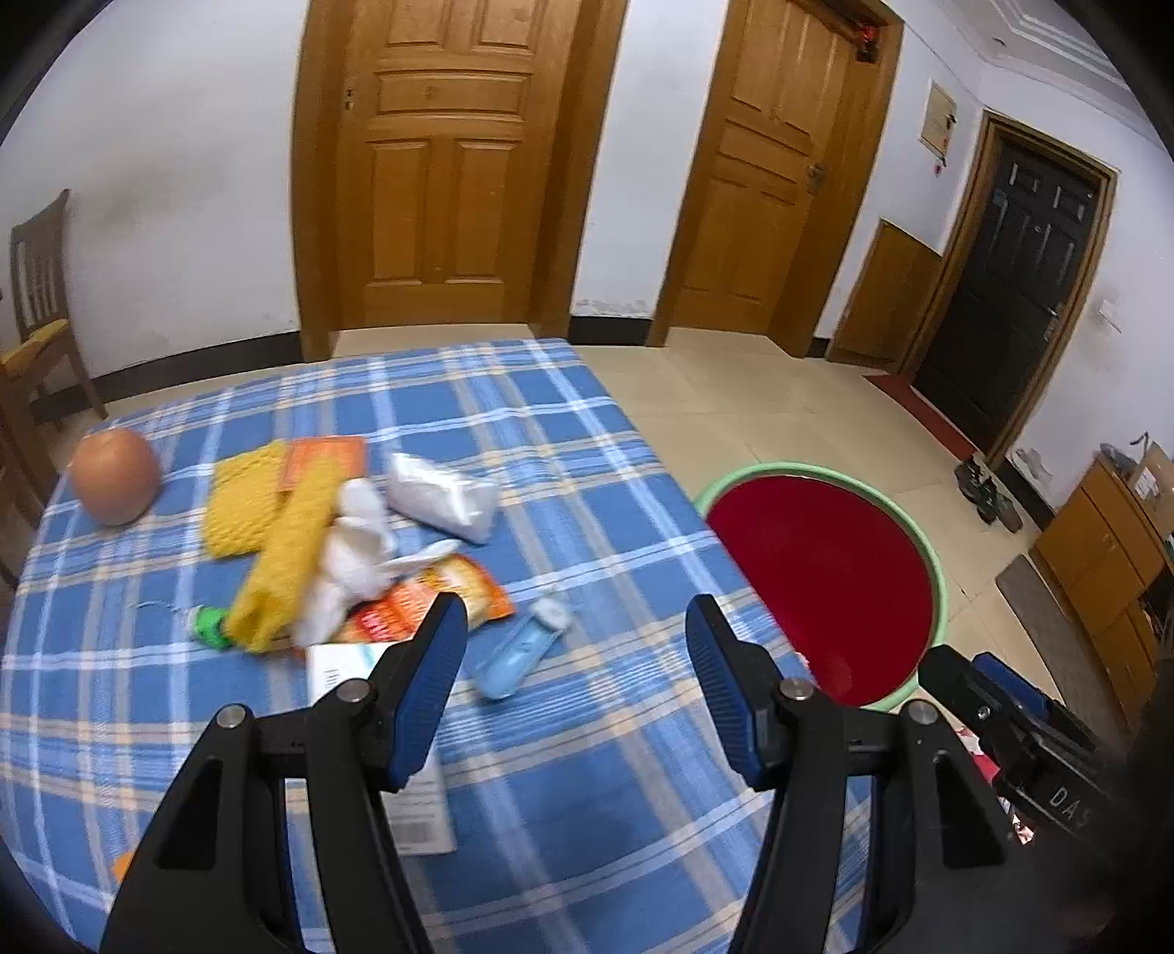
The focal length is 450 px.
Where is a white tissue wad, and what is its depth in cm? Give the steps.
Position in the image: (454, 501)
Edge pixels: (430, 525), (449, 468)
Size in the image = sqrt((449 - 430)^2 + (525 - 468)^2) = 60 px
True size: about 3.4 cm
Depth = focal length * true size / size in the image = 450 * 3.4 / 60 = 25.5 cm
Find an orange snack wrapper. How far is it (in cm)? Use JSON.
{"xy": [397, 614], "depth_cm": 18.9}
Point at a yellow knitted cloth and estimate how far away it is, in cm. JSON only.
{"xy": [246, 501], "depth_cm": 21.6}
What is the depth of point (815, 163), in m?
1.538
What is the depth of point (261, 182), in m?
0.868
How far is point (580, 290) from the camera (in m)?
1.542
